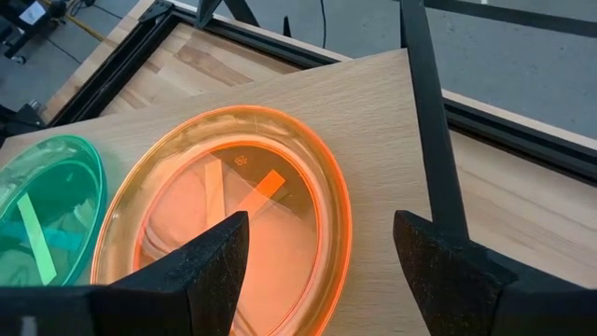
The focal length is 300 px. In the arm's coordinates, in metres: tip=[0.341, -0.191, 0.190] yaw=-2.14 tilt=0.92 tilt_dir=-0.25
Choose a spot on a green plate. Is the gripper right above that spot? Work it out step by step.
Green plate: pixel (52, 178)
Where the gripper would land: (353, 249)
Gap right in the picture ≈ -0.247 m
Gap up in the picture ≈ 0.076 m
Picture right, in the arm's axes = (cos(yaw), sin(yaw)) = (cos(-2.14), sin(-2.14)) = (-0.539, -0.842)
Picture up, in the arm's axes = (-sin(yaw), cos(yaw)) = (0.842, -0.539)
Move = gap right × picture right + gap up × picture up = -0.247 × (-0.539, -0.842) + 0.076 × (0.842, -0.539) = (0.197, 0.167) m
Goal = tip + move = (0.341, -0.191) + (0.197, 0.167) = (0.538, -0.024) m
Distance to move = √(0.197² + 0.167²) = 0.258 m
Lined up (within 0.02 m)? 0.258 ≥ 0.02, so no
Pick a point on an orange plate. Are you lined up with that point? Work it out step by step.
Orange plate: pixel (241, 160)
Where the gripper would land: (353, 249)
Gap right in the picture ≈ -0.067 m
Gap up in the picture ≈ 0.062 m
Picture right, in the arm's axes = (cos(yaw), sin(yaw)) = (cos(-2.14), sin(-2.14)) = (-0.539, -0.842)
Picture up, in the arm's axes = (-sin(yaw), cos(yaw)) = (0.842, -0.539)
Move = gap right × picture right + gap up × picture up = -0.067 × (-0.539, -0.842) + 0.062 × (0.842, -0.539) = (0.088, 0.023) m
Goal = tip + move = (0.341, -0.191) + (0.088, 0.023) = (0.429, -0.168) m
Distance to move = √(0.088² + 0.023²) = 0.091 m
Lined up (within 0.02 m)? 0.091 ≥ 0.02, so no
